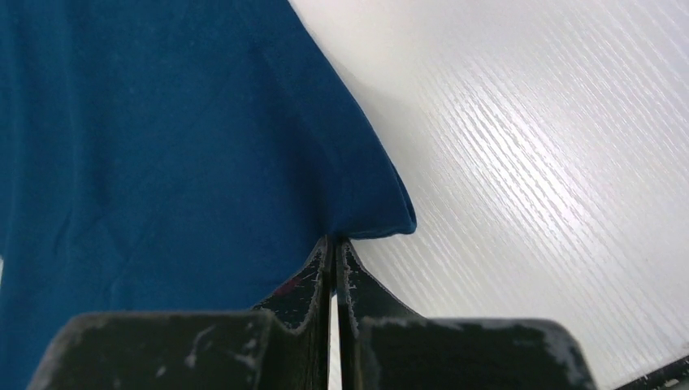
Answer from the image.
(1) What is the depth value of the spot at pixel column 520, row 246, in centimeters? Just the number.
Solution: 16.7
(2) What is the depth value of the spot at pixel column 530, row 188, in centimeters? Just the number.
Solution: 16.3
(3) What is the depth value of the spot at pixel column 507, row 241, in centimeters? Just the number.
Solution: 16.8
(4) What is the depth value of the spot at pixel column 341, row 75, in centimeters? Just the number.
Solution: 17.5
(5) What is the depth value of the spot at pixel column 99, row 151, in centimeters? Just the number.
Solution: 19.9
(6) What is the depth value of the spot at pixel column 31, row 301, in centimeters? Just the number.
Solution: 22.3
